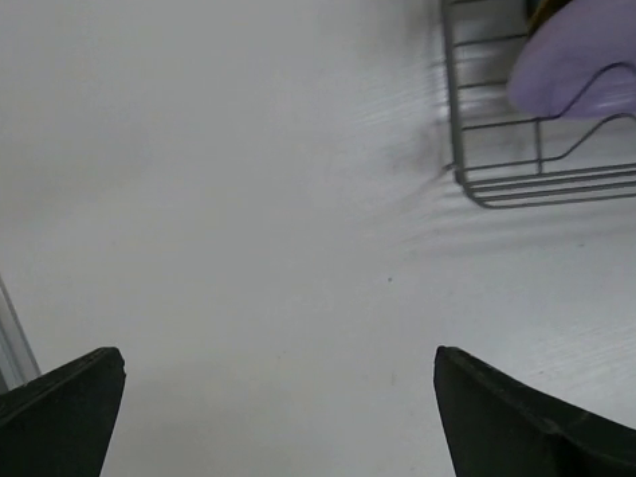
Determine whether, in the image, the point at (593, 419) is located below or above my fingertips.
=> In the image, the point at (593, 419) is below the fingertips.
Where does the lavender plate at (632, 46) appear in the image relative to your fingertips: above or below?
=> The lavender plate at (632, 46) appears above the fingertips in the image.
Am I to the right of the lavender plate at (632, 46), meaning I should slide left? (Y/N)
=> N
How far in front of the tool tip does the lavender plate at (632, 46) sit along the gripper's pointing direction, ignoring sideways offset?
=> 8.2 in in the pointing direction.
